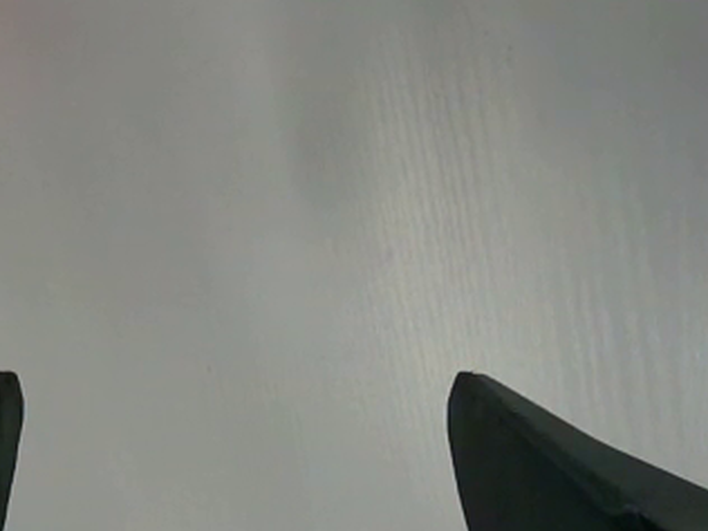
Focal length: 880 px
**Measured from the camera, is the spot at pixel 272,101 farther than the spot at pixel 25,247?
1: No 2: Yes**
1

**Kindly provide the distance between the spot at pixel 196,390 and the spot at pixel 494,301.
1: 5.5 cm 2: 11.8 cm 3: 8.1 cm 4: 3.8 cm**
2

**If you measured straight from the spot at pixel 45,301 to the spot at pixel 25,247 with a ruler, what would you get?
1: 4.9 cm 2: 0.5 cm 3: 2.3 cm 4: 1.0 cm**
3

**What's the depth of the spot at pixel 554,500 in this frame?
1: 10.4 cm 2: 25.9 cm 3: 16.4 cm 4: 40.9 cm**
1

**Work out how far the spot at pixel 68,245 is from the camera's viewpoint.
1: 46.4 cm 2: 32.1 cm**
2

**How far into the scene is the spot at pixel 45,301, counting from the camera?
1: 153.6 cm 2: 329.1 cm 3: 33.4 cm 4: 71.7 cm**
3

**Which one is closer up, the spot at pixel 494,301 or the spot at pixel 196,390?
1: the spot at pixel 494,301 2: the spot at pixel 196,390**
1

